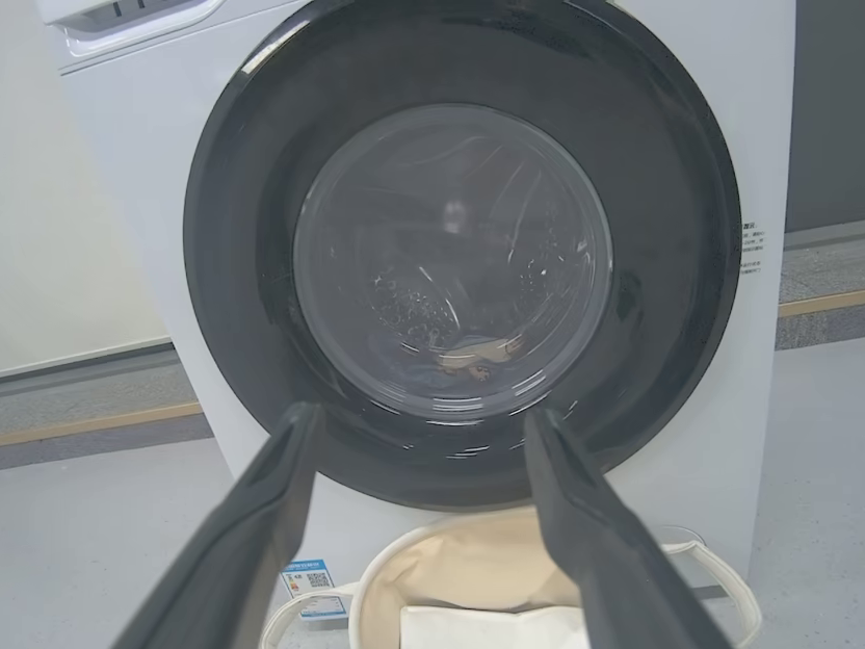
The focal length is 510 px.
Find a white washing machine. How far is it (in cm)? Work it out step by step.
Pixel: (449, 188)
Opposite edges: (153, 291), (777, 291)
Size in the image = 777 - 153 = 624 px
Actual size ≈ 59.2 cm
Depth = focal length * actual size / size in the image = 510 * 59.2 / 624 = 48.4 cm
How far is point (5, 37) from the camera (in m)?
1.179
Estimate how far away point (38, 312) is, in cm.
154.0
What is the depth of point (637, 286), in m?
0.447
